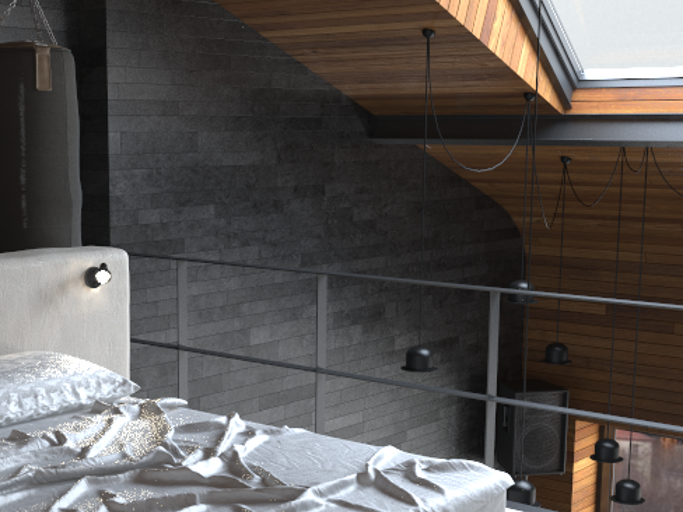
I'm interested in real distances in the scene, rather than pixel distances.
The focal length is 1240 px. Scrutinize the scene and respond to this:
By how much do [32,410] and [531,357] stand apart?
22.9ft

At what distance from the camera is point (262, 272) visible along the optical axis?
25.3 ft

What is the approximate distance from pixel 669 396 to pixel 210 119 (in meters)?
4.55

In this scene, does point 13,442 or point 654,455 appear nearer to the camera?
point 13,442

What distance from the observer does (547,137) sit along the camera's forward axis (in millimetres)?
7794

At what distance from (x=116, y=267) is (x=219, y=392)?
2.69 m

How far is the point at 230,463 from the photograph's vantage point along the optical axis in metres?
3.49

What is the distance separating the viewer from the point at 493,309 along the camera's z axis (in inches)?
212

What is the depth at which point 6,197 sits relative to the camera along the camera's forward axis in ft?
17.9

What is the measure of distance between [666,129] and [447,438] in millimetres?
3289

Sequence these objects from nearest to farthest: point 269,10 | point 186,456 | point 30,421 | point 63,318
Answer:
point 186,456
point 30,421
point 63,318
point 269,10

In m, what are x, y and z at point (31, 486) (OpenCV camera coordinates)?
(-0.84, 0.62, 3.27)

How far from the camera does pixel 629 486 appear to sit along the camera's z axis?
7.72m

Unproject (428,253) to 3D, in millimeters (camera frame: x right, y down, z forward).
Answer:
(636, -10, 9236)

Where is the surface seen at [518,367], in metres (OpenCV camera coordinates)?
(1.47, 0.93, 10.47)

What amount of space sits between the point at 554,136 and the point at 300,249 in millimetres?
1716

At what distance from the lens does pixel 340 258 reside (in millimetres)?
8367

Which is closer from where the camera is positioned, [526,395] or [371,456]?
[371,456]

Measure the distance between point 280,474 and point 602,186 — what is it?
19.6ft

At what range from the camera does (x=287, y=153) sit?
7.84 meters

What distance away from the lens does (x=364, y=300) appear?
863 cm

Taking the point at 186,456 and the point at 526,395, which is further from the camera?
the point at 526,395

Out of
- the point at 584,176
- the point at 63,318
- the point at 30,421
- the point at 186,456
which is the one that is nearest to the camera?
the point at 186,456
